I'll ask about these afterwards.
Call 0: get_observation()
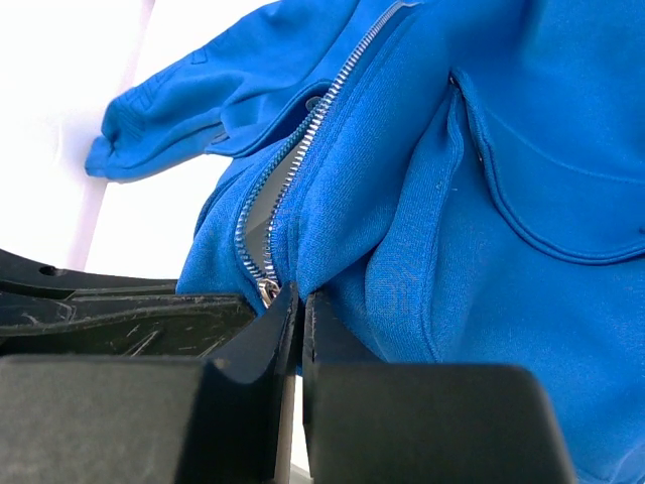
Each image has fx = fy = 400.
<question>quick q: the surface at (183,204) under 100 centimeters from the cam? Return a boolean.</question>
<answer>true</answer>
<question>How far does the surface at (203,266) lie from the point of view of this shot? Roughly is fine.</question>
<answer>15 centimeters</answer>
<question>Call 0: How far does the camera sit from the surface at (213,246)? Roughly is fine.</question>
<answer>15 centimeters</answer>
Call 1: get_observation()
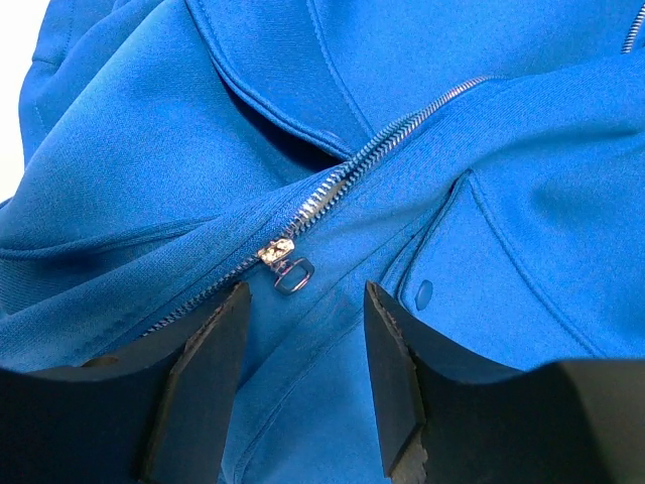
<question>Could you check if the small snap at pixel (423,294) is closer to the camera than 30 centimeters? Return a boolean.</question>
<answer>true</answer>
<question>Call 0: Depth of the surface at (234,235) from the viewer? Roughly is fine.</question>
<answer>14 centimeters</answer>
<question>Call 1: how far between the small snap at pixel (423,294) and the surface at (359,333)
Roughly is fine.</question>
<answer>3 centimeters</answer>
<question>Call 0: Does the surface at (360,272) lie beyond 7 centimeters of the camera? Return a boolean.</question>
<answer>true</answer>
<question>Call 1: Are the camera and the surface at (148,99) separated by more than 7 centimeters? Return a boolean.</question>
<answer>true</answer>
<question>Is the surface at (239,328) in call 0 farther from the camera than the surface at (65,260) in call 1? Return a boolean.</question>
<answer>true</answer>
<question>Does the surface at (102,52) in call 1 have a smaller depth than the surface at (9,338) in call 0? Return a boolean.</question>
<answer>false</answer>
